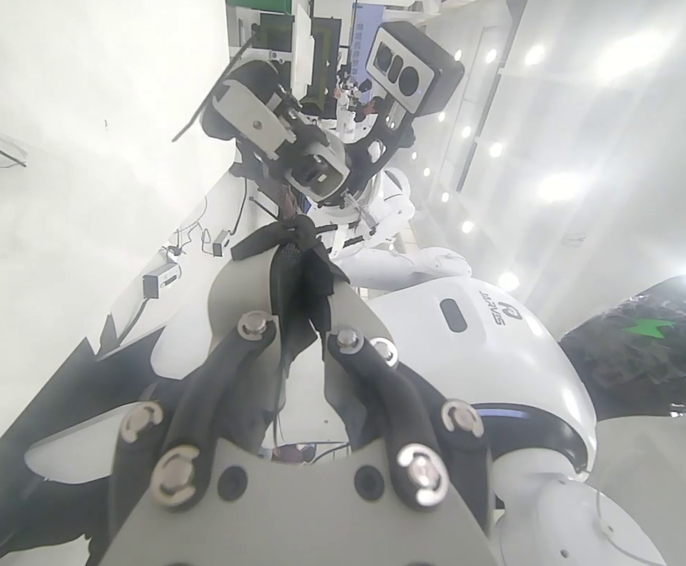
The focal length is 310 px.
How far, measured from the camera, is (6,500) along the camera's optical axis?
61.9 cm

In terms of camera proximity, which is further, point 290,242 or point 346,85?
point 346,85

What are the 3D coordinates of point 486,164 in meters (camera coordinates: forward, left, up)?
(5.760, -2.479, 2.116)

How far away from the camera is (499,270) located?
587.9 centimetres

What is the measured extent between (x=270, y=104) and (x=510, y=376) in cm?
42.0

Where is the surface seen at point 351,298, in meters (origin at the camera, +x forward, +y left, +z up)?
(0.114, -0.002, -0.005)

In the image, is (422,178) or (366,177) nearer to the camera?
(366,177)

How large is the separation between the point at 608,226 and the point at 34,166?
222.58 inches

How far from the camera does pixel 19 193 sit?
249mm

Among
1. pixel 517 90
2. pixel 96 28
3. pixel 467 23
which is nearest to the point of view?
pixel 96 28

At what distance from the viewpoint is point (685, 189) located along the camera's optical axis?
385.0cm

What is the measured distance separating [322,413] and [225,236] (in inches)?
96.53

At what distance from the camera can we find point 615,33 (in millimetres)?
4064

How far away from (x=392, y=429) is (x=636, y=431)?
4.894m

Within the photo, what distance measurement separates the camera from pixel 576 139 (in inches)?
180.77

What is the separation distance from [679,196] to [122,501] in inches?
214.75

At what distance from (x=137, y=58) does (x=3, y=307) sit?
0.351 meters

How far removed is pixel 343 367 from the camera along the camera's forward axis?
8.8 centimetres

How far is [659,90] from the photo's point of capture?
3.874 m

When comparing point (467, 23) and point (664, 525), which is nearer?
point (664, 525)

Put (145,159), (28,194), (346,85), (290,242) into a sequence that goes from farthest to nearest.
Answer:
(346,85)
(145,159)
(28,194)
(290,242)

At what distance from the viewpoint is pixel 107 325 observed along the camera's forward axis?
2.760ft

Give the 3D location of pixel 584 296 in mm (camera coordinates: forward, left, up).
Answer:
(4862, -3305, -148)
